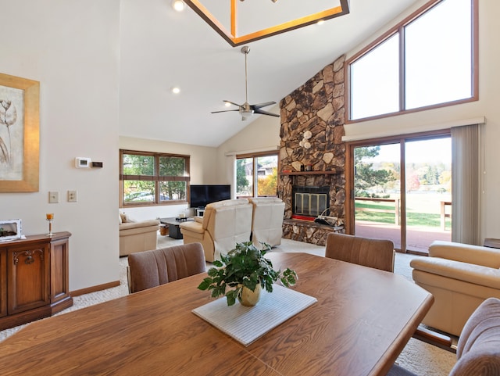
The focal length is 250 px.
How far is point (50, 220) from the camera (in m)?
2.575
